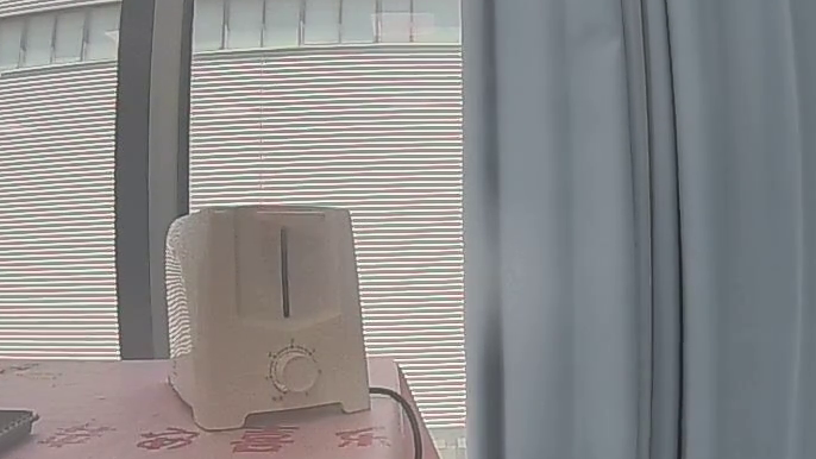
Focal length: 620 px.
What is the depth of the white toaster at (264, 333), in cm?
45.3
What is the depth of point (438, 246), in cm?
107.3
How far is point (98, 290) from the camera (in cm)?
106.3
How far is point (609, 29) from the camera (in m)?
0.831
